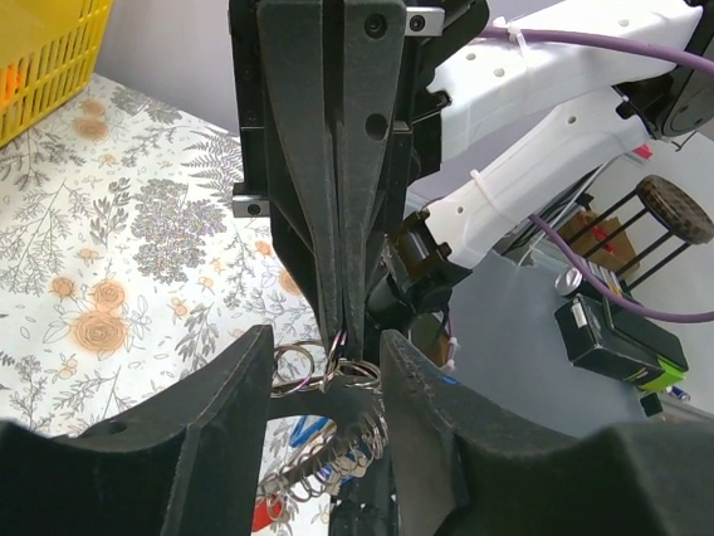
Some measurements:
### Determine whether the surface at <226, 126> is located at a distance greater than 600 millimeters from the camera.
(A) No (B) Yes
(B)

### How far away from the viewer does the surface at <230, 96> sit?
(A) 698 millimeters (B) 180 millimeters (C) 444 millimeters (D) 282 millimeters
(A)

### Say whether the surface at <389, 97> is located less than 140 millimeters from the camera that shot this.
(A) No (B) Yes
(A)

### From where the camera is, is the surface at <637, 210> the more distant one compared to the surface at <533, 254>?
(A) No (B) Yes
(B)

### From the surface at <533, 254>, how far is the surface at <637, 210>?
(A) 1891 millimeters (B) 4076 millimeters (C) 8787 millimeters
(A)

